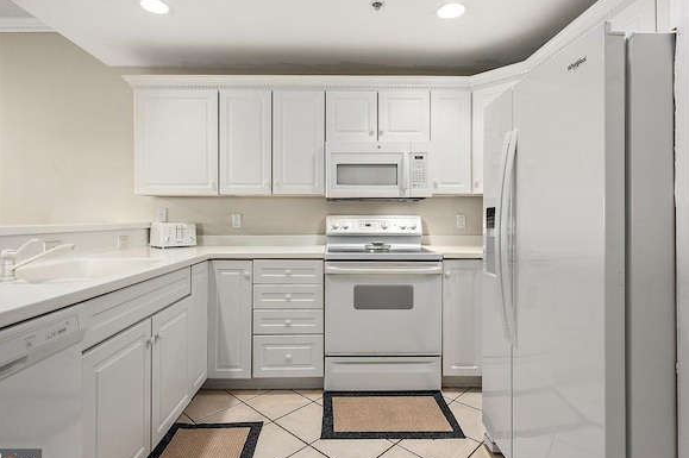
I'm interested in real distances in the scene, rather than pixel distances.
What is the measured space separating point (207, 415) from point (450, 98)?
9.21 ft

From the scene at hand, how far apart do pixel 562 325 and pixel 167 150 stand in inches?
110

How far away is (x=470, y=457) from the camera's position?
1810 millimetres

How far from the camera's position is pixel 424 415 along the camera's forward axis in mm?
2180

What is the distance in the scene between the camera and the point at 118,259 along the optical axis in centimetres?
208

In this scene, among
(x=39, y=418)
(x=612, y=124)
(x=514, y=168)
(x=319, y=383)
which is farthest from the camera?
(x=319, y=383)

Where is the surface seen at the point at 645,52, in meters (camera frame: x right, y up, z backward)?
(0.83, 0.49, -0.99)

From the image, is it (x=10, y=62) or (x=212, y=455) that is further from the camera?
(x=10, y=62)

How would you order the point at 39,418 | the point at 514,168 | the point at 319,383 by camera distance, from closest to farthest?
the point at 39,418
the point at 514,168
the point at 319,383

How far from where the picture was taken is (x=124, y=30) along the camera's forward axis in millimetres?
2464

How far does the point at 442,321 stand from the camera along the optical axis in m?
2.49

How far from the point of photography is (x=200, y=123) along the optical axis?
2800 millimetres

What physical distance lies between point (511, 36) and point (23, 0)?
3.17 metres

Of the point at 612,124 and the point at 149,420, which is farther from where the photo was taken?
the point at 149,420

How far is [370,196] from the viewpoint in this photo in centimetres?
278

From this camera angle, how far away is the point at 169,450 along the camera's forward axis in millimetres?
1828

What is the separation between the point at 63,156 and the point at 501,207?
3475 millimetres

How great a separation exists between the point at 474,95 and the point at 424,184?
83cm

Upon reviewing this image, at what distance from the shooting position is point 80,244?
2192 millimetres

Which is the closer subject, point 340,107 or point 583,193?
point 583,193

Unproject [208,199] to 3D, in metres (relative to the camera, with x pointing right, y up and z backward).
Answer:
(-1.18, 0.26, -3.11)

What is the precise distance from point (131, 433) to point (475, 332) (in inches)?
80.8

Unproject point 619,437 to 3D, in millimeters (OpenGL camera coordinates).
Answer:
(747, -565, -1002)
